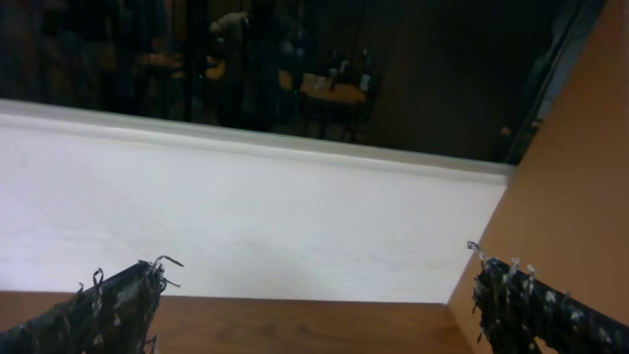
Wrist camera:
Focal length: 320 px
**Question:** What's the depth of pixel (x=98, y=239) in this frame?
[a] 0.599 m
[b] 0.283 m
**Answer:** a

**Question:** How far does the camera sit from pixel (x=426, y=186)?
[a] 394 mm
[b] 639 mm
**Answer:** b

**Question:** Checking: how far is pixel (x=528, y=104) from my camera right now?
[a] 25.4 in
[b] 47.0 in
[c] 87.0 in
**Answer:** a

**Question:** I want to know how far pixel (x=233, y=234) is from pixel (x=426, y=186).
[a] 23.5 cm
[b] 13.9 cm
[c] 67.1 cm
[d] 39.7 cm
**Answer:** d

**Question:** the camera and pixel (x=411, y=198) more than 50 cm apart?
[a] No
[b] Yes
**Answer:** b

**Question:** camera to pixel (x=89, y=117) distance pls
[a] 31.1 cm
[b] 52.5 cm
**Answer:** b

